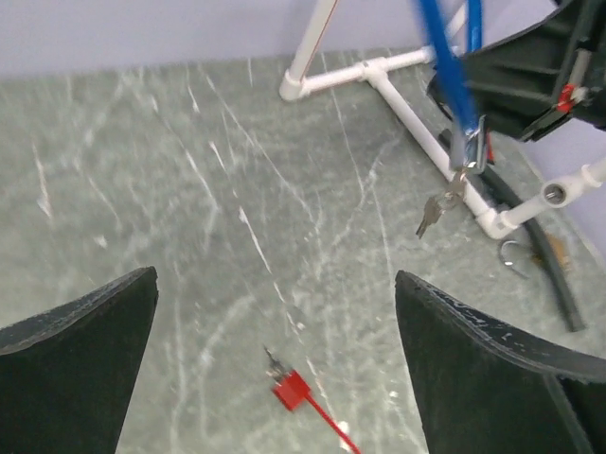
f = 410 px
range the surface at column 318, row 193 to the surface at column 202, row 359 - 28.9 cm
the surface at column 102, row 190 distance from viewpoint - 50.4 cm
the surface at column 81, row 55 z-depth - 55.8 cm
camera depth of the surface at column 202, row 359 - 45.3 cm
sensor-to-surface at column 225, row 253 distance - 52.0 cm
